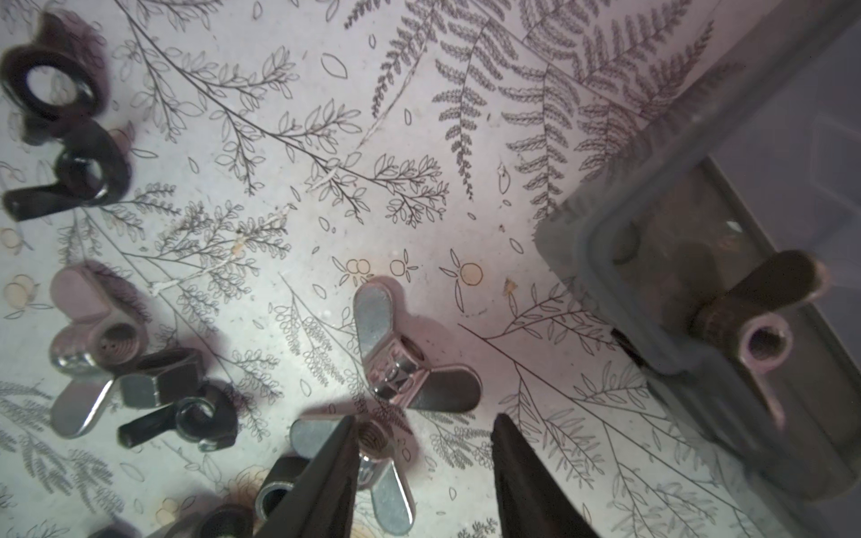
If a robot sorting these two by position mixed up its rule and ordered them right-to-left instead of left-to-right, which comes first, the blurred wing nut at x=760, y=335 or the silver wing nut at x=405, y=354? Format: JSON
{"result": "the blurred wing nut"}

A speaker who always confuses left and right asks for 'the right one' of the blurred wing nut at x=760, y=335 and the silver wing nut at x=405, y=354 in this picture. Which do they actually want, the silver wing nut at x=405, y=354 or the blurred wing nut at x=760, y=335? Format: JSON
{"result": "the silver wing nut"}

